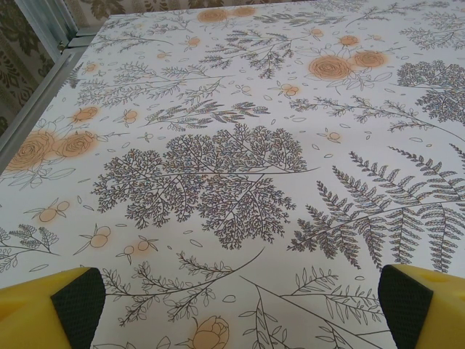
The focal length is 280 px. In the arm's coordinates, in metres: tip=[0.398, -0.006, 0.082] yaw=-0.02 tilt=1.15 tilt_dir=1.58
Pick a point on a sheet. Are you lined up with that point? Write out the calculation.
Sheet: pixel (240, 160)
Spot straight below the gripper: (250, 325)
Gap right in the image ≈ -0.002 m
Gap up in the image ≈ 0.112 m
Image right, in the arm's axes = (cos(yaw), sin(yaw)) = (cos(-0.02), sin(-0.02)) = (1.000, -0.020)
Image up, in the arm's axes = (-sin(yaw), cos(yaw)) = (0.020, 1.000)
Move = gap right × image right + gap up × image up = -0.002 × (1.000, -0.020) + 0.112 × (0.020, 1.000) = (0.000, 0.112) m
New position = tip + move = (0.398, -0.006) + (0.000, 0.112) = (0.398, 0.106) m
Distance to move = √(0.000² + 0.112²) = 0.112 m
Lined up (within 0.02 m)? 0.112 ≥ 0.02, so no
